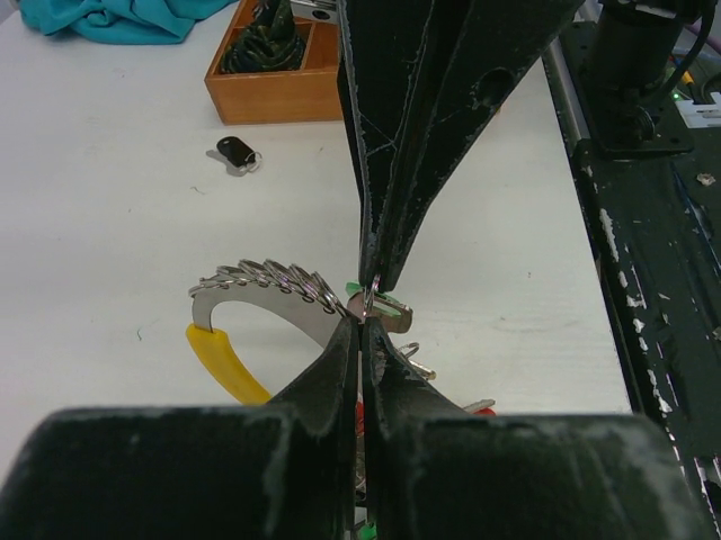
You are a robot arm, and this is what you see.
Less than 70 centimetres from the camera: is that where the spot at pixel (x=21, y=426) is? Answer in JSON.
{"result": true}
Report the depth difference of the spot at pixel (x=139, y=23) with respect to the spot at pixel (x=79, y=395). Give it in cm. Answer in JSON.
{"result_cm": 24.9}
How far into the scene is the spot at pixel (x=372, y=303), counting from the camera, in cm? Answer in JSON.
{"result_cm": 15.3}
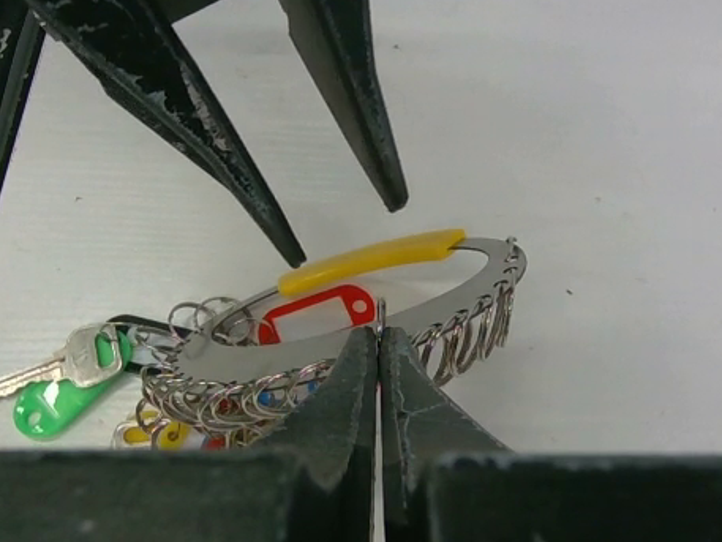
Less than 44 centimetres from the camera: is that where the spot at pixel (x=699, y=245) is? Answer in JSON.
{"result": true}
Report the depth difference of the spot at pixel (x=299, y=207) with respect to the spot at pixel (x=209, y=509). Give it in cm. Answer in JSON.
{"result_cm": 24.3}
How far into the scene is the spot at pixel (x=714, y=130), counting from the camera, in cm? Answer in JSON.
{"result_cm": 30.6}
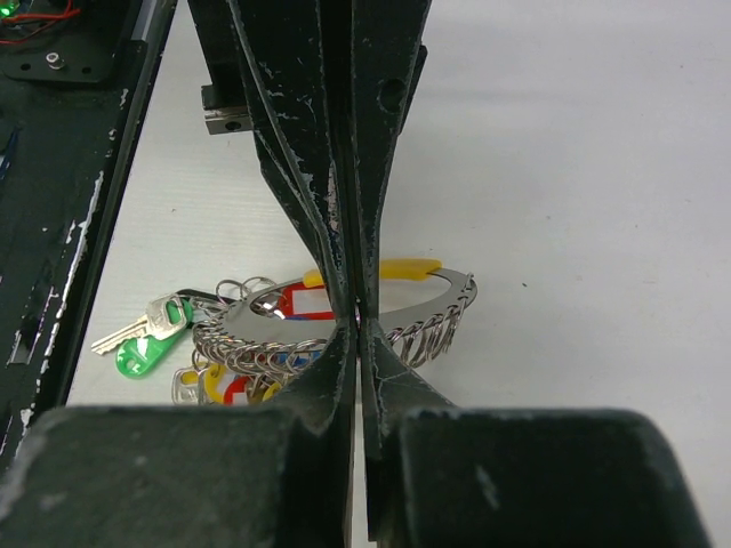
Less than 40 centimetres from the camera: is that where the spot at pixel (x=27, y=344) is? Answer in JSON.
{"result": true}
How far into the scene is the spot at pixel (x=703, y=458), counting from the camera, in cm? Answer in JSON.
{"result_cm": 23.0}
